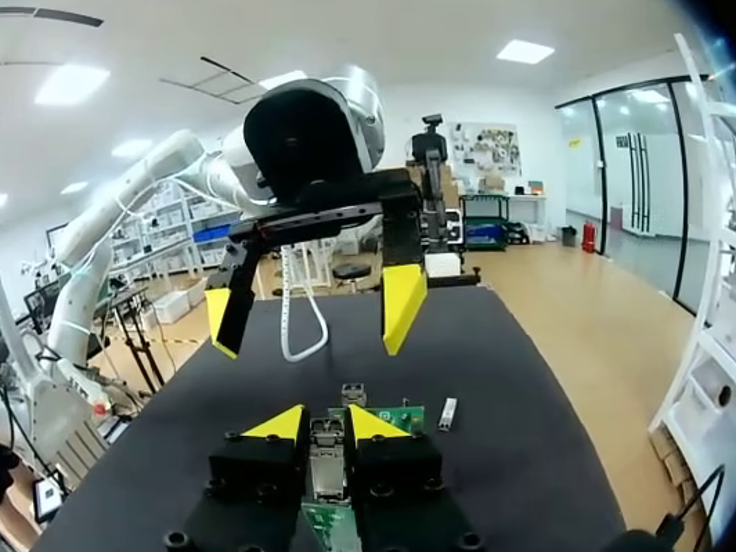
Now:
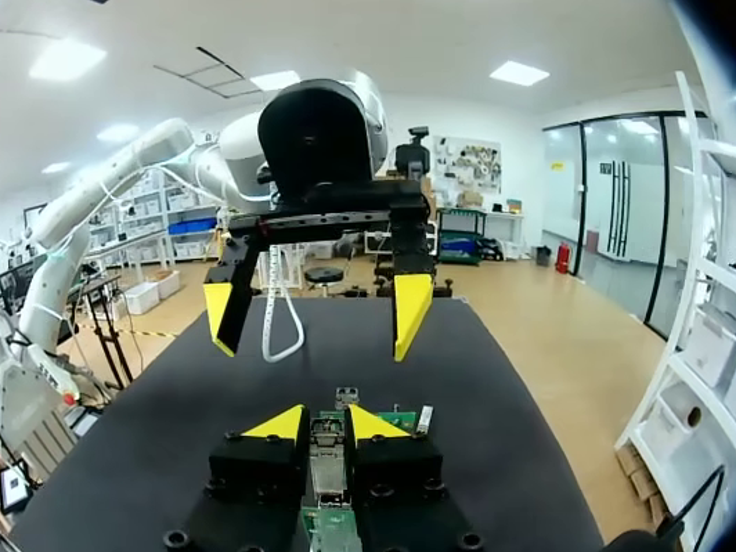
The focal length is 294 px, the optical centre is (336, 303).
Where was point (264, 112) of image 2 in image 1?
[247, 118]
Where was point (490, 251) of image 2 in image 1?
[516, 234]
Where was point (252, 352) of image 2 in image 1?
[273, 352]
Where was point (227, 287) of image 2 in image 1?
[226, 291]
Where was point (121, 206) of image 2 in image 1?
[143, 219]
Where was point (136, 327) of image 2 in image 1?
[167, 335]
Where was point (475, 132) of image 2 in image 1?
[489, 115]
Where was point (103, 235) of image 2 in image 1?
[128, 249]
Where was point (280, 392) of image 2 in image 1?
[307, 390]
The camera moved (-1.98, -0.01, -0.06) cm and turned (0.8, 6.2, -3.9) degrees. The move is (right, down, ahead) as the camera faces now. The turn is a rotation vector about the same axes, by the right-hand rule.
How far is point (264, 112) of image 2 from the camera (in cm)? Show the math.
Match in image 1: (247, 118)
Lens distortion: too large to triangulate
Depth by eye ~ 14.4 cm
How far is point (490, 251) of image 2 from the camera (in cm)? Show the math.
Match in image 1: (516, 234)
Lens distortion: too large to triangulate
Depth by eye ~ 373.2 cm
